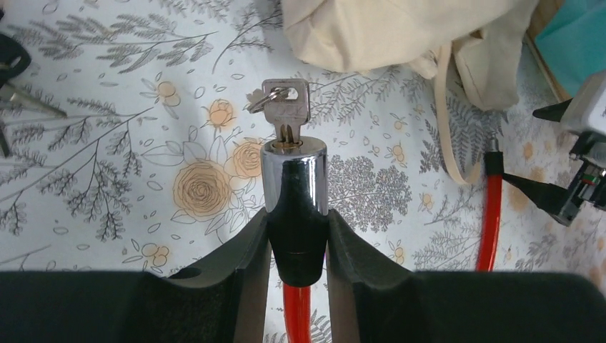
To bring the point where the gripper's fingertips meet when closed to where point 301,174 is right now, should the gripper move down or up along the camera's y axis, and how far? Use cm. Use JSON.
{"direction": "up", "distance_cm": 1.9}

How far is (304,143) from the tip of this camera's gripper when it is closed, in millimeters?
47

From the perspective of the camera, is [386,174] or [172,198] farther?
[386,174]

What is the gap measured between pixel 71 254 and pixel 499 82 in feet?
1.356

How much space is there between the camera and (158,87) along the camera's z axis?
20.4 centimetres

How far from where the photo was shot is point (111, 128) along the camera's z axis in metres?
0.192

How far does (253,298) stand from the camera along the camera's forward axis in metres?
0.083

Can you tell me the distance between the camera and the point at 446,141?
31.1 cm

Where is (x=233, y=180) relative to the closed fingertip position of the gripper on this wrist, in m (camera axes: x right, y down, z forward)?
(-0.050, -0.015, 0.075)

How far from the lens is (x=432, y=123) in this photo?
1.020ft

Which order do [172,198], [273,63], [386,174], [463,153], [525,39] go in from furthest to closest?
[525,39] > [463,153] > [386,174] > [273,63] > [172,198]

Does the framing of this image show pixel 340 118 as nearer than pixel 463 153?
Yes

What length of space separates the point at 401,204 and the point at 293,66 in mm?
159

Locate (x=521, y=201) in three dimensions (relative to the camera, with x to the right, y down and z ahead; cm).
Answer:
(26.6, 3.2, 37.3)

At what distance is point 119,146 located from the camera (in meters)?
0.194

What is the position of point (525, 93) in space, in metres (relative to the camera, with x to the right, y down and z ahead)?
(0.276, -0.101, 0.380)

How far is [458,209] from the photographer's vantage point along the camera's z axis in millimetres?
325

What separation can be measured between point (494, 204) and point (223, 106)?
31.0 cm

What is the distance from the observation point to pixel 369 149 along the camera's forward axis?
0.276 m

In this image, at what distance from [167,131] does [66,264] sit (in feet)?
0.328

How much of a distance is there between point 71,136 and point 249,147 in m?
0.110

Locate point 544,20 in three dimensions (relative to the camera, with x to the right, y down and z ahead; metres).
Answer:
(0.274, -0.176, 0.347)

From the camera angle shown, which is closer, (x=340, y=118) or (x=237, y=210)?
(x=237, y=210)

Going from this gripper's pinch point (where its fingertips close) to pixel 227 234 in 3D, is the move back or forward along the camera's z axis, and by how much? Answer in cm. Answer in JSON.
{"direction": "forward", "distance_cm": 7.2}

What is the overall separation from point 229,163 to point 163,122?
0.052 m

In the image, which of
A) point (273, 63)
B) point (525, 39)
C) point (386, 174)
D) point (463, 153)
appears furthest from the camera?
point (525, 39)

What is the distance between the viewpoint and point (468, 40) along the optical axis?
269 millimetres
